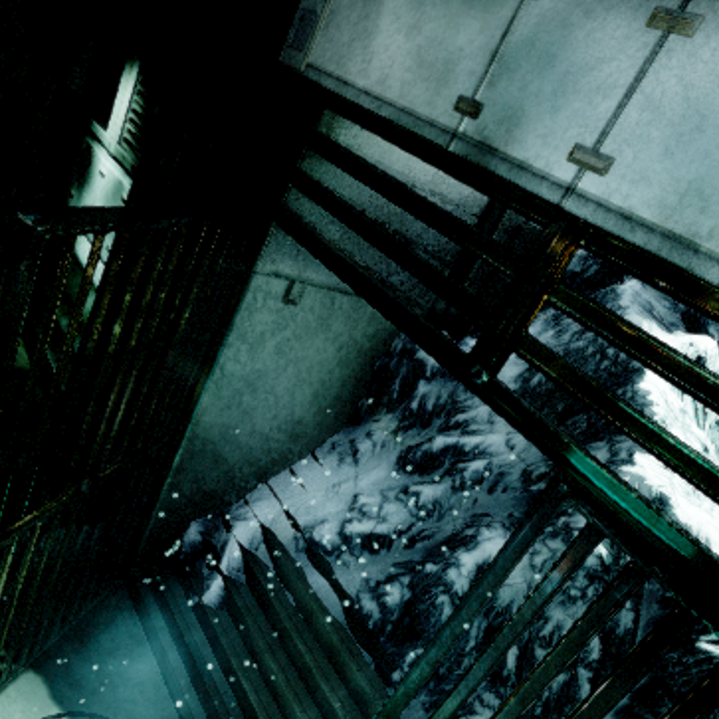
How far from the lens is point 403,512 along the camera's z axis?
424cm

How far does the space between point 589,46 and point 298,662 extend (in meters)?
3.63

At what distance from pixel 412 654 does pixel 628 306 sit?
7.95 ft

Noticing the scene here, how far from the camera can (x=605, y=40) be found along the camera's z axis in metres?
1.96

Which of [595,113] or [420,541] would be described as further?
[420,541]

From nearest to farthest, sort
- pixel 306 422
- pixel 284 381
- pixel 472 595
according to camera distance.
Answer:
pixel 472 595 < pixel 284 381 < pixel 306 422

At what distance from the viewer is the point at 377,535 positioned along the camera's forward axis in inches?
165

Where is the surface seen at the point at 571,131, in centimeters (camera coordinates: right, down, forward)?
(62, -66, 200)

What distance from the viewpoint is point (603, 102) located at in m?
1.94

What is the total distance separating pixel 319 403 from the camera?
4.71 m

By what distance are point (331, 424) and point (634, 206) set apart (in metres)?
3.38

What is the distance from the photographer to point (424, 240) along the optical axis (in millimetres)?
4405

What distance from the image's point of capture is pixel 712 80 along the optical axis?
5.72 ft

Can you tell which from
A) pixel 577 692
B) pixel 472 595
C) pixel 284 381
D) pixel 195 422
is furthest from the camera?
pixel 284 381

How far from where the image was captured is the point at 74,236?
2.03m

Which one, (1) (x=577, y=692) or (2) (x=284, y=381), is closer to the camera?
(1) (x=577, y=692)

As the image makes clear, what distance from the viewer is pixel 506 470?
406cm

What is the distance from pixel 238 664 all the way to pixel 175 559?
39.3 inches

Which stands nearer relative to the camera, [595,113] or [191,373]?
[595,113]

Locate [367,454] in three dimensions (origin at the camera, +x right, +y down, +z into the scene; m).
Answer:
(0.04, 0.73, 4.72)

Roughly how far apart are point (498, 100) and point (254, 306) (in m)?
2.06

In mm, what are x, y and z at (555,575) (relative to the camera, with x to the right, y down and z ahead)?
(595, 673, 1966)

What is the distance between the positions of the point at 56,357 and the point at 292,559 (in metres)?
2.75
